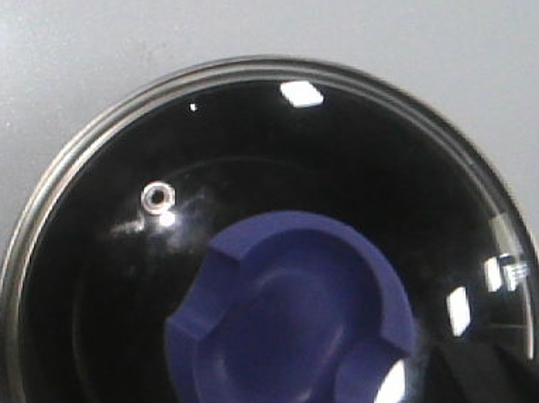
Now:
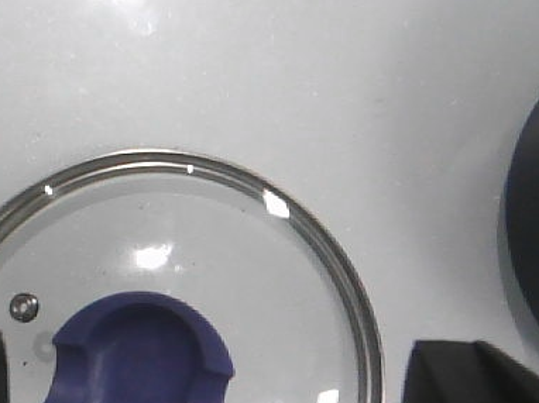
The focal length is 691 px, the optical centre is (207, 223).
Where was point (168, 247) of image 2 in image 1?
out of view
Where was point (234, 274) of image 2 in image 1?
out of view
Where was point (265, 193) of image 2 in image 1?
out of view
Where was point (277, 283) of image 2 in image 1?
out of view
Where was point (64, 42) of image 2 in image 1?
out of view
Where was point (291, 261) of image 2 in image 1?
out of view
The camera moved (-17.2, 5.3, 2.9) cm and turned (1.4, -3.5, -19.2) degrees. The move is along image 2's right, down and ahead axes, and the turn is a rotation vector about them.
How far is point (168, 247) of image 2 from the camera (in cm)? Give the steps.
Same point in image 1: out of view, so can't triangulate
Depth ≈ 27.1 cm
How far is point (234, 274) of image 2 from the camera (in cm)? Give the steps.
Same point in image 1: out of view, so can't triangulate
Depth ≈ 27.0 cm
